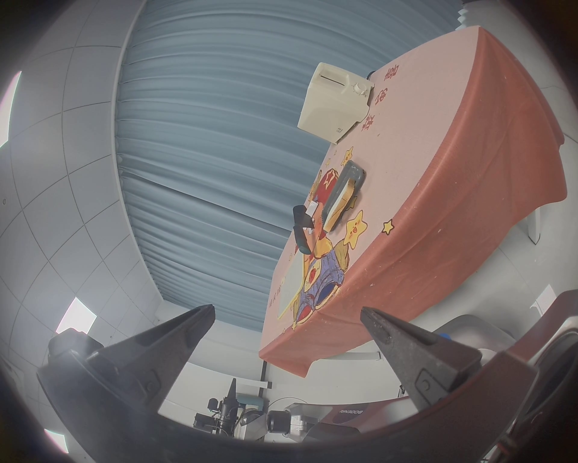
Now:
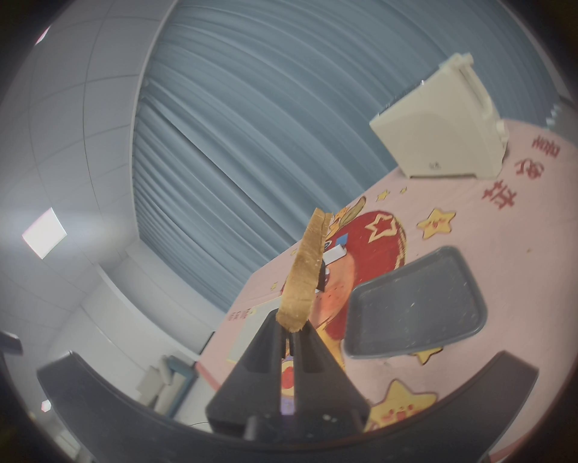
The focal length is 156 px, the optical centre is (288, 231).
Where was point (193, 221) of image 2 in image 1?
[208, 259]
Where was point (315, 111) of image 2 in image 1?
[266, 129]
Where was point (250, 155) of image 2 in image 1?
[233, 183]
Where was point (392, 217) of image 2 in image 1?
[332, 170]
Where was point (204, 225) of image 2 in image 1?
[219, 257]
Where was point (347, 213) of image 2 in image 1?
[315, 185]
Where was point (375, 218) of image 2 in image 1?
[326, 177]
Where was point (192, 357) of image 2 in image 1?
[256, 384]
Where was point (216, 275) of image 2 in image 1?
[246, 299]
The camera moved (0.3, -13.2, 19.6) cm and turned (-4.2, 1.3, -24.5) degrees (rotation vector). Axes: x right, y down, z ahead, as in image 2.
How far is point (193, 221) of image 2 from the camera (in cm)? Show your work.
Same point in image 1: (208, 259)
Lens distortion: too large to triangulate
Estimated depth ≈ 164.9 cm
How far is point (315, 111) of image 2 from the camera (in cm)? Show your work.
Same point in image 1: (266, 129)
Lens distortion: too large to triangulate
Estimated depth ≈ 73.7 cm
